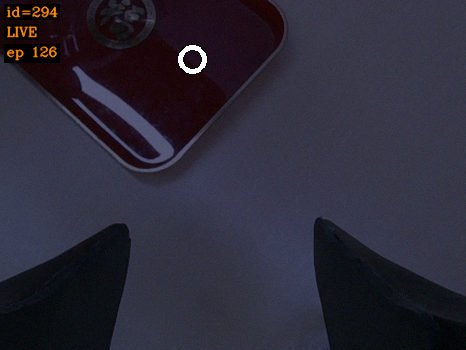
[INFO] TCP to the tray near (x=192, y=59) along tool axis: 20.1 cm
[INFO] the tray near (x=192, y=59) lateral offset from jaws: left 2.7 cm
